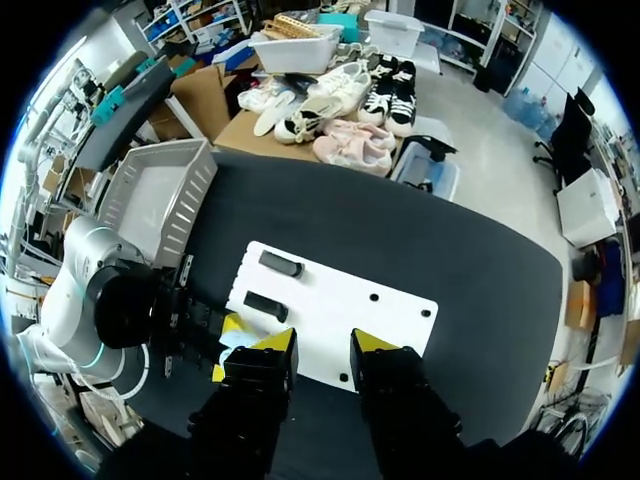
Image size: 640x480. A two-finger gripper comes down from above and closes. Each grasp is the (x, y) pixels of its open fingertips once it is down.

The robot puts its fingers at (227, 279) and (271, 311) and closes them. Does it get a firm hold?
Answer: No

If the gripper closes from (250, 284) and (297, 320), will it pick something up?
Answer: Yes

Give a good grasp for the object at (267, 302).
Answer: [[265, 319], [275, 291]]

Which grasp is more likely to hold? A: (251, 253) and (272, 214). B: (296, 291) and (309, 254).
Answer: B

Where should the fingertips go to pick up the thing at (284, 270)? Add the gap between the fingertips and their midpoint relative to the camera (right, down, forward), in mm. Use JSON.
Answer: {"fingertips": [[279, 280], [290, 252]], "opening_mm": 42, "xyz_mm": [-56, 22, 291]}

